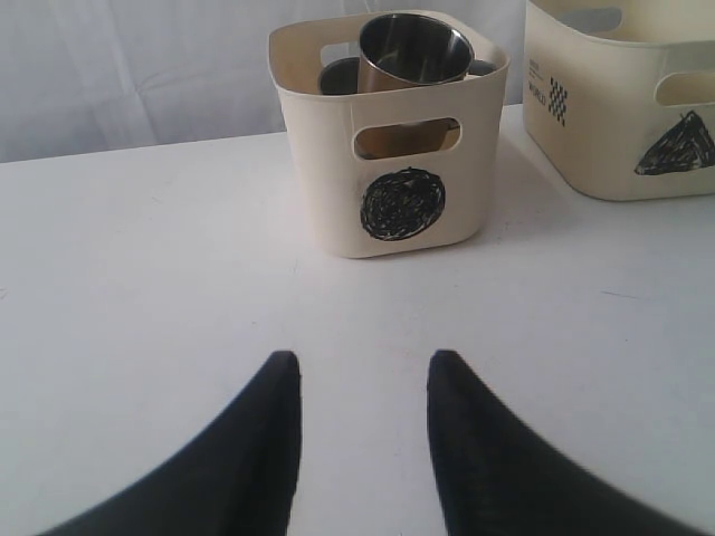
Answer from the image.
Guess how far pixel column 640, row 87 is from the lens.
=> approx. 47.0 cm
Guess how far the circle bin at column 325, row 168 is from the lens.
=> approx. 44.4 cm
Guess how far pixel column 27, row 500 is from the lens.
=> approx. 31.9 cm
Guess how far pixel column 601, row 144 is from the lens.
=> approx. 52.2 cm
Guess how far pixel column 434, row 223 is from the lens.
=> approx. 48.4 cm
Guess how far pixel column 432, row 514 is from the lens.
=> approx. 29.1 cm
